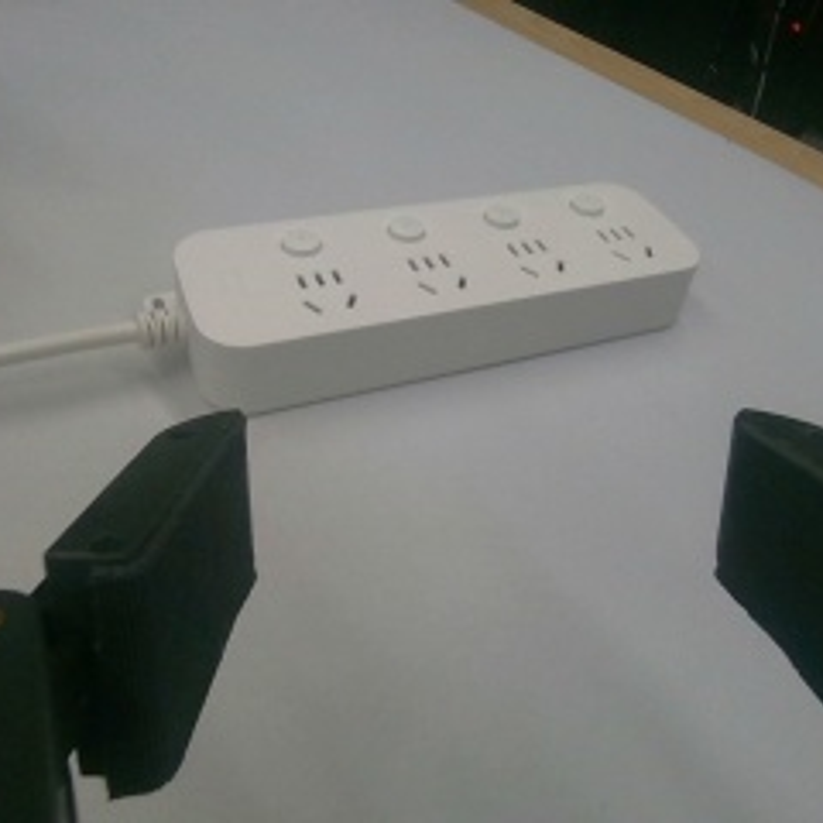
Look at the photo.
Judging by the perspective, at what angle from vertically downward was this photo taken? 45 deg
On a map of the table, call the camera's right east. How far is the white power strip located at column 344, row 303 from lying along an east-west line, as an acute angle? 23 deg
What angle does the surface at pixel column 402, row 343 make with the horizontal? 88 deg
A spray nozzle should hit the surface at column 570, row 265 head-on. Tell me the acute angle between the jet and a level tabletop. 89 deg
